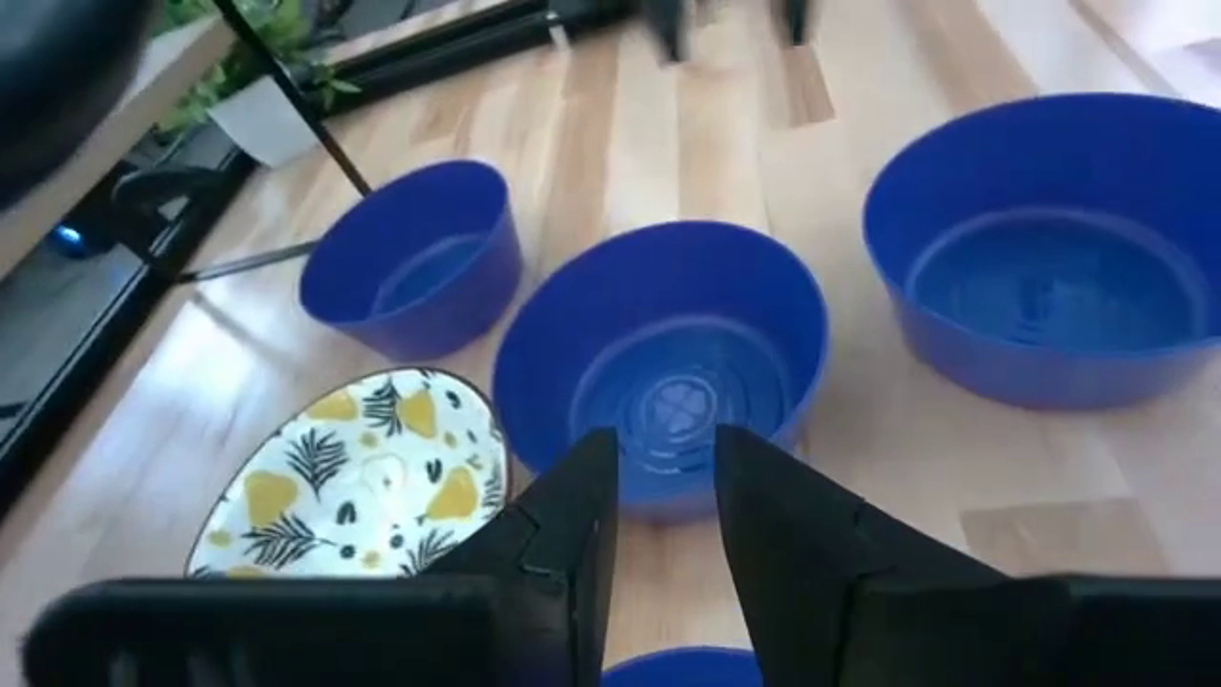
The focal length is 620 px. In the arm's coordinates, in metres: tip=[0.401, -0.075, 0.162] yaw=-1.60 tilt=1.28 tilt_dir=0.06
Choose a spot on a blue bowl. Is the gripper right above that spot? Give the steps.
Blue bowl: at (1044, 208)
Going straight down, the gripper lands at: (742, 655)
Offset right in the picture: about 0.152 m
Offset up in the picture: about 0.161 m
Picture right, in the arm's axes = (cos(yaw), sin(yaw)) = (cos(-1.60), sin(-1.60)) = (-0.029, -1.000)
Picture up, in the arm's axes = (-sin(yaw), cos(yaw)) = (1.000, -0.029)
Move = offset right * picture right + offset up * picture up = 0.152 * (-0.029, -1.000) + 0.161 * (1.000, -0.029) = (0.157, -0.157) m
Target = tip + move = (0.401, -0.075) + (0.157, -0.157) = (0.558, -0.232) m
Length of the move = sqrt(0.157^2 + (-0.157)^2) = 0.222 m
Lined up (within 0.02 m)? 0.222 >= 0.02, so no
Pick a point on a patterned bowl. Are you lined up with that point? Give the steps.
Patterned bowl: at (371, 485)
Going straight down, the gripper lands at: (742, 655)
Offset right in the picture: about -0.144 m
Offset up in the picture: about 0.095 m
Picture right, in the arm's axes = (cos(yaw), sin(yaw)) = (cos(-1.60), sin(-1.60)) = (-0.029, -1.000)
Picture up, in the arm's axes = (-sin(yaw), cos(yaw)) = (1.000, -0.029)
Move = offset right * picture right + offset up * picture up = -0.144 * (-0.029, -1.000) + 0.095 * (1.000, -0.029) = (0.099, 0.141) m
Target = tip + move = (0.401, -0.075) + (0.099, 0.141) = (0.500, 0.066) m
Length of the move = sqrt(0.099^2 + 0.141^2) = 0.172 m
Lined up (within 0.02 m)? 0.172 >= 0.02, so no
